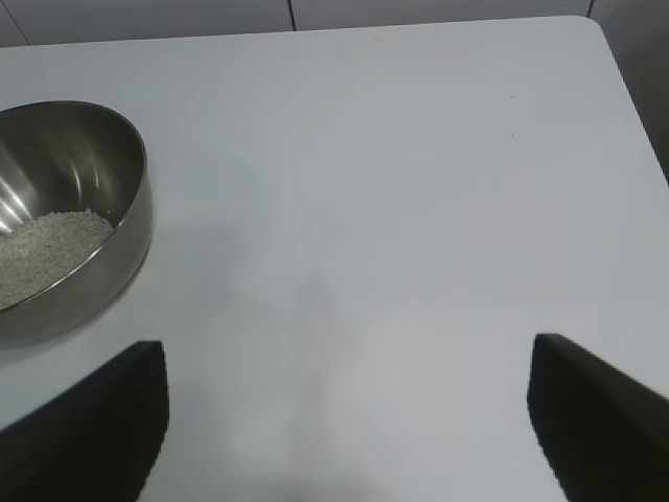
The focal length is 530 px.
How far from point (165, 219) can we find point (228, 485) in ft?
0.75

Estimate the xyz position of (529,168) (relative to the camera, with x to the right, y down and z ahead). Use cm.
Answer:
(16.7, -6.1, 47.0)

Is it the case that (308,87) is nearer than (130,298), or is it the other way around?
(130,298)

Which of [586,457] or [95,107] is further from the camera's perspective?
[95,107]

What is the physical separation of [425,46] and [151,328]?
42.3 cm

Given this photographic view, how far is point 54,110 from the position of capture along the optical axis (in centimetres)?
43.5

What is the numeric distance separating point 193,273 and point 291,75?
0.885 ft

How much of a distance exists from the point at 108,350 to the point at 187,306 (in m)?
0.06

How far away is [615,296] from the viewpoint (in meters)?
0.38

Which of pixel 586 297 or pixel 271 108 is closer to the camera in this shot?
pixel 586 297

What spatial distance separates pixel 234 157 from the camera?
1.652ft

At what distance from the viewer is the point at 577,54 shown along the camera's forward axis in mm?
576

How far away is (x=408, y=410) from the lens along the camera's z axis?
0.34m

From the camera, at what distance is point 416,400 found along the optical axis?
0.34 m

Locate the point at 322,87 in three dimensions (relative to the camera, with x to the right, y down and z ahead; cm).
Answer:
(-1.6, -16.1, 56.7)

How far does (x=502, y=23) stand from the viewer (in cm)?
62.3

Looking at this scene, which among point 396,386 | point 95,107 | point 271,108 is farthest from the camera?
point 271,108

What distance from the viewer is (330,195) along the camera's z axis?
465 mm

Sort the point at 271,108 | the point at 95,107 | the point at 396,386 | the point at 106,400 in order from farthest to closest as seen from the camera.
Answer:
the point at 271,108 > the point at 95,107 > the point at 396,386 > the point at 106,400

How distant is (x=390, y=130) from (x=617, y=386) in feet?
1.45

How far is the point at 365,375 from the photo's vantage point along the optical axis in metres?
0.35

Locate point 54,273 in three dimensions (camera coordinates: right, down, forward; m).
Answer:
(-0.222, 0.027, 0.425)
